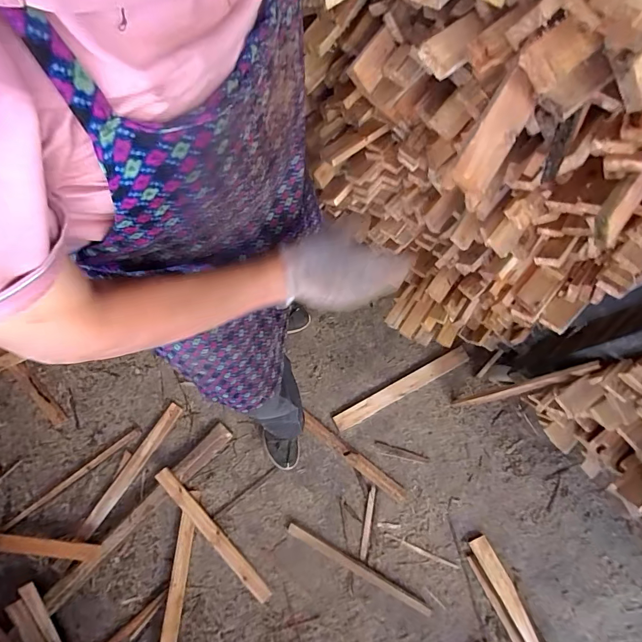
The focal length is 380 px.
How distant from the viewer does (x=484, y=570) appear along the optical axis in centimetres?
112.1

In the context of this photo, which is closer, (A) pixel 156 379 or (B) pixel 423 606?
(B) pixel 423 606

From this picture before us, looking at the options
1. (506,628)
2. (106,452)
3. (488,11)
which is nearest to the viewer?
(488,11)

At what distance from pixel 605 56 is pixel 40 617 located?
5.505 feet

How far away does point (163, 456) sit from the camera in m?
1.23

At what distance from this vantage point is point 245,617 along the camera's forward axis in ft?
3.66

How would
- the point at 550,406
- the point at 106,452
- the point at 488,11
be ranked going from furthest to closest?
the point at 106,452
the point at 550,406
the point at 488,11

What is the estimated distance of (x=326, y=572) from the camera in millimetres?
1143

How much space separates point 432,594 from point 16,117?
1373mm

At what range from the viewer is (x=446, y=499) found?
1.18 m

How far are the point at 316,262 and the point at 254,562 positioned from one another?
1058 mm

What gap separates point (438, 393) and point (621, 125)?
0.97 m

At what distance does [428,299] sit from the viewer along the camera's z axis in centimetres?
104.1

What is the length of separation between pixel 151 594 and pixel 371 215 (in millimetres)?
1244

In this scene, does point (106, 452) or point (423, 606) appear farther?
point (106, 452)

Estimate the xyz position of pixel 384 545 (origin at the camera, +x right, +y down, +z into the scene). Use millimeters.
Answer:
(191, 675, 1147)

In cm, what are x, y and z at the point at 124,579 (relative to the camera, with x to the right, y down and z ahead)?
(-59.0, 77.8, 115.0)

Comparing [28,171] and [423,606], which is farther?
[423,606]

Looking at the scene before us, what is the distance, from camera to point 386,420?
1.26 meters

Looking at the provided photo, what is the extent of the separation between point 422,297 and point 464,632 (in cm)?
95.7

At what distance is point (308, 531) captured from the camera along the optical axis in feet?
3.86

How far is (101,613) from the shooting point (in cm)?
112.7

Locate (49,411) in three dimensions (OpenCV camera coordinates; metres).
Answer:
(-0.916, 0.306, 1.288)
